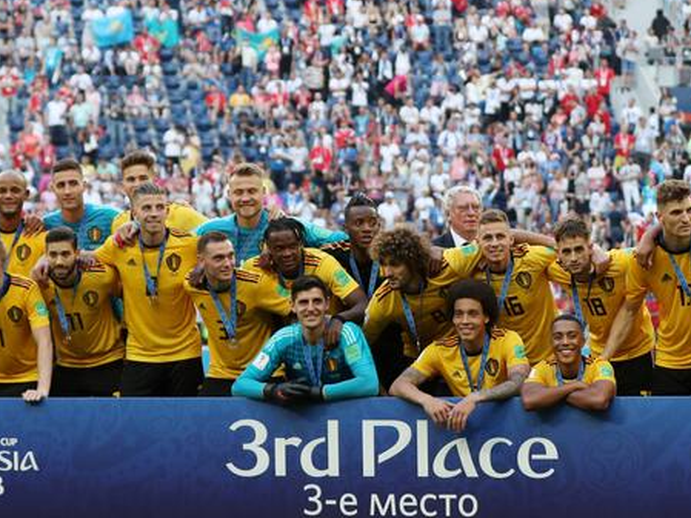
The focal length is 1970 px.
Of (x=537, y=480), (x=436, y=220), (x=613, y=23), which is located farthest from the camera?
(x=613, y=23)

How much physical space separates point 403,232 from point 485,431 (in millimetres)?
1166

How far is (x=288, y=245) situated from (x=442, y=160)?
20.5 m

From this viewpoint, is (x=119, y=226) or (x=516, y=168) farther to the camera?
(x=516, y=168)

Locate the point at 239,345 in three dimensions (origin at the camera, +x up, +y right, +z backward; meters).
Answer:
(-0.50, -0.61, -11.37)

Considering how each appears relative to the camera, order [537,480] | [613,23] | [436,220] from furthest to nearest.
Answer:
[613,23] > [436,220] > [537,480]

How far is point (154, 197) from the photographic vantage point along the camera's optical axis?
11283mm

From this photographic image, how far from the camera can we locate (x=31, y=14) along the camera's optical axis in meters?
34.5

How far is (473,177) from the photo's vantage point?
3081cm

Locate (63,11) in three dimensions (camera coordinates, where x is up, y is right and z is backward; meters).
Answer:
(4.31, -4.90, -34.43)

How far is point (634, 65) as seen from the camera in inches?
1363

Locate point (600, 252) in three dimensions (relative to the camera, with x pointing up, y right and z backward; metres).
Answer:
(0.03, 1.43, -10.98)

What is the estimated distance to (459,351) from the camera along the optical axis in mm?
10523

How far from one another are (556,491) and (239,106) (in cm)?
2312

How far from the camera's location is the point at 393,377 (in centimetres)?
1155

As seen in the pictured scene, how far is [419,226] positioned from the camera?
29.2m

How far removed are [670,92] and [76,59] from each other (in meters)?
10.2

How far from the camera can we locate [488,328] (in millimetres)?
10548

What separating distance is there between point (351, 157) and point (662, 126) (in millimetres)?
5384

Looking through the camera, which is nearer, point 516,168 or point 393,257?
point 393,257

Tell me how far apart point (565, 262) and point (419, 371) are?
1.00 m

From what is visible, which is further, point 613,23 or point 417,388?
point 613,23

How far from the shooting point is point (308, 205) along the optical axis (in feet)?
97.5
